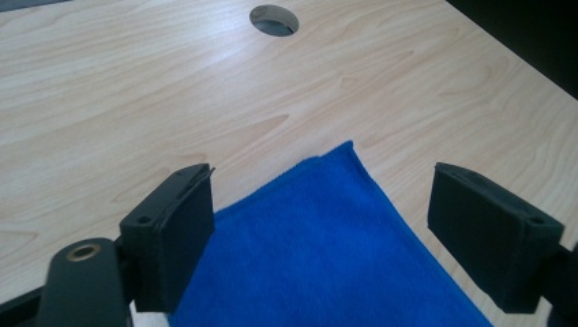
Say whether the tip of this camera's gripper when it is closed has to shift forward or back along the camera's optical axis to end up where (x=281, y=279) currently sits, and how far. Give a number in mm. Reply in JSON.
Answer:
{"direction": "forward", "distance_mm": 55}

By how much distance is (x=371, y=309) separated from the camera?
16.9 centimetres

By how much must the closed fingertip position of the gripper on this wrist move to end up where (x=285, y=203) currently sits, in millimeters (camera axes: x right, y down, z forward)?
(-12, 18, 78)

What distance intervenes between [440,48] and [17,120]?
385 millimetres

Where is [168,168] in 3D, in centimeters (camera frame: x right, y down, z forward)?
(-7.8, 0.3, 19.1)

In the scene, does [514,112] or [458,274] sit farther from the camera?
[514,112]

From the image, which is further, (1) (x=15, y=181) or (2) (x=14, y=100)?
(2) (x=14, y=100)

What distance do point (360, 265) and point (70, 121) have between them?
0.209 m

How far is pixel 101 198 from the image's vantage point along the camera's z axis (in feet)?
0.566

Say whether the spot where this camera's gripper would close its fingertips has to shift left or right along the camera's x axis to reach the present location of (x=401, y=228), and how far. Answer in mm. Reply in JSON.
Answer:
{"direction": "right", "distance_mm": 67}

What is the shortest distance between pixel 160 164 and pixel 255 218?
0.235ft

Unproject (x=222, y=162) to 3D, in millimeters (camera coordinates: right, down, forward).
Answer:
(-45, -1, 201)

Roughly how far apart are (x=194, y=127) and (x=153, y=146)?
0.030m

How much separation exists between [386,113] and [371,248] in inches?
4.88

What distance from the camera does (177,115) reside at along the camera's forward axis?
21.2 centimetres

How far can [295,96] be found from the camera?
0.246 metres

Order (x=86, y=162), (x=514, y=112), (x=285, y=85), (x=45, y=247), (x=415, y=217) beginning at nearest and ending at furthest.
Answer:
(x=45, y=247)
(x=86, y=162)
(x=415, y=217)
(x=285, y=85)
(x=514, y=112)

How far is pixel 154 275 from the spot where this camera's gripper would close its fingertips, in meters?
0.065

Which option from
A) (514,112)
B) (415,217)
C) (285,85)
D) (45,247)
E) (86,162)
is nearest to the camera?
(45,247)

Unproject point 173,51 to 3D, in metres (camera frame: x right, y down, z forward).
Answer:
(-0.096, -0.093, 0.243)

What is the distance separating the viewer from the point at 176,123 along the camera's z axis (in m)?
0.209

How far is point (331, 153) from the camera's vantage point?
216 mm

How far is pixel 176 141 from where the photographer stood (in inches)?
7.94

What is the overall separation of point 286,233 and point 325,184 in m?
0.043

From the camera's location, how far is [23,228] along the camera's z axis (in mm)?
157

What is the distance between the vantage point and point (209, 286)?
0.523ft

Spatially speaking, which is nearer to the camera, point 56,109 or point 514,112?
point 56,109
